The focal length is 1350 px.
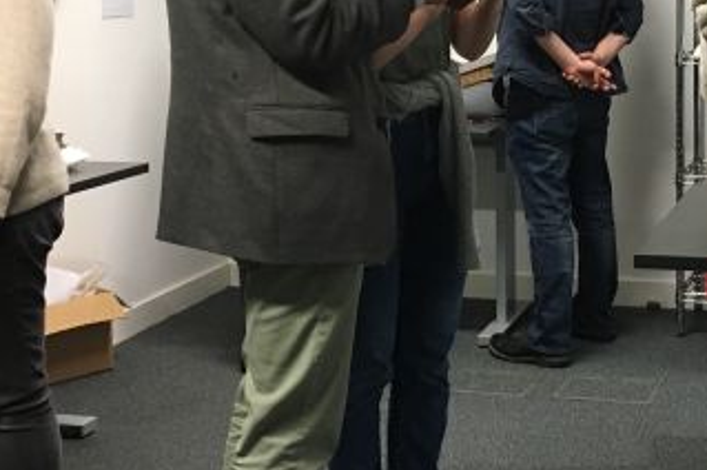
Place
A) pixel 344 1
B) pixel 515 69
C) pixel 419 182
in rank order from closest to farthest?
pixel 344 1, pixel 419 182, pixel 515 69

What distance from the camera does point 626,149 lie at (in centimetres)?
483

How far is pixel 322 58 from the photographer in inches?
68.9

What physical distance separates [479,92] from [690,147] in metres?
0.86

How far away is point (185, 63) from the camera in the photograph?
1.85m

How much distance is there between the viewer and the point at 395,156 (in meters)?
2.27

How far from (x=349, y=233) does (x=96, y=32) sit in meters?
3.02

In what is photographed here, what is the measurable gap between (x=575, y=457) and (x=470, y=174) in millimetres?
1233

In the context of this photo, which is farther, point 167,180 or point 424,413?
point 424,413

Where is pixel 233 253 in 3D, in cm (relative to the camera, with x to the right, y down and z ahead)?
(-15, 2, 182)

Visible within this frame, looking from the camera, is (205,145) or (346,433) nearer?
(205,145)

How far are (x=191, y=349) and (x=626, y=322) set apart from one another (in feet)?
4.77

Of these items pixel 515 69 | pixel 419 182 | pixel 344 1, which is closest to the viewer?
pixel 344 1

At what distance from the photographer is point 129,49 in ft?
15.9

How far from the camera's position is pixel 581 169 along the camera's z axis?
435cm

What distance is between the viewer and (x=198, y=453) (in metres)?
3.52

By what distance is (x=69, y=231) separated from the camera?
4612 millimetres

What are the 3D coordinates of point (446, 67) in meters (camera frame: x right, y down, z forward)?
(0.16, -0.30, 2.38)

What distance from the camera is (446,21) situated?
234 cm

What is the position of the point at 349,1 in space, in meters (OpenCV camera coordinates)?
(-0.01, -0.30, 1.76)

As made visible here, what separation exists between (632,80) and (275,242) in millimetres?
3188

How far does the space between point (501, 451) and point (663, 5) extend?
1.99 meters
